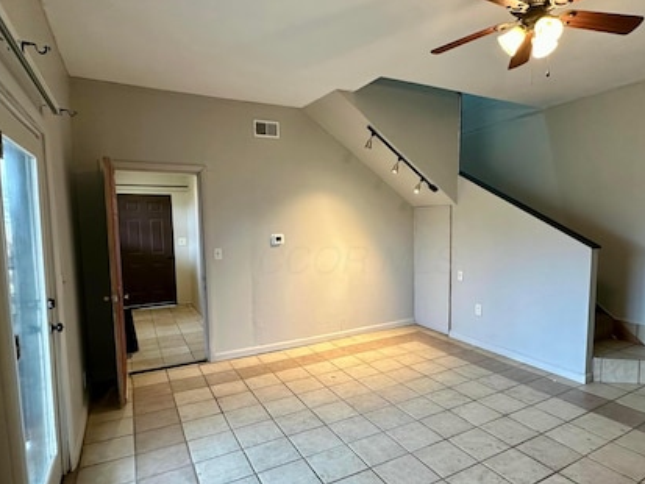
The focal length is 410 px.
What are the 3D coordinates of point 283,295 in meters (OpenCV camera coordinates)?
(-0.41, 0.62, 4.66)

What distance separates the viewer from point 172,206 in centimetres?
743

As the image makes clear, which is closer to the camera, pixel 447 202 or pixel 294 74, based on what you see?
pixel 294 74

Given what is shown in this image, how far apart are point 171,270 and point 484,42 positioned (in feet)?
20.4

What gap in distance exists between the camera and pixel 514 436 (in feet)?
8.68

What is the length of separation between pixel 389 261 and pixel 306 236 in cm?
121

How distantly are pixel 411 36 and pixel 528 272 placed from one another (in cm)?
244

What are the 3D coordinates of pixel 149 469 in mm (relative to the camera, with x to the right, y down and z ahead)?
(-1046, 1396, 2560)

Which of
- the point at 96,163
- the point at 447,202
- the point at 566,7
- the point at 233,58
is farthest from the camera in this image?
the point at 447,202

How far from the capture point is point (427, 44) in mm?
2921

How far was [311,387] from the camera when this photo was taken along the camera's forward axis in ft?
11.9

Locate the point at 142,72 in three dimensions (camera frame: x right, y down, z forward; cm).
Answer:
(-147, -140, 365)

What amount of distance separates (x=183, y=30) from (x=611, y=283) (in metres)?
4.39

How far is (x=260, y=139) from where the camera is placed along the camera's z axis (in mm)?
4474

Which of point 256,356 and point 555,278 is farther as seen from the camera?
point 256,356

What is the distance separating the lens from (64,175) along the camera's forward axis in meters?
3.21

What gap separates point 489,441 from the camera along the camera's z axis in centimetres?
261

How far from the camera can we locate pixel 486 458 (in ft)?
7.95

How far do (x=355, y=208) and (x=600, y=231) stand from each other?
267cm

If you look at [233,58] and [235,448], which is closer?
[235,448]

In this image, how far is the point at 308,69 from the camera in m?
3.43

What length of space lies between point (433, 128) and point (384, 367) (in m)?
2.58

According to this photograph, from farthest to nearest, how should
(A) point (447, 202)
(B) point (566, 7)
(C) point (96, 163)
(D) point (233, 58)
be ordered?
(A) point (447, 202)
(C) point (96, 163)
(D) point (233, 58)
(B) point (566, 7)
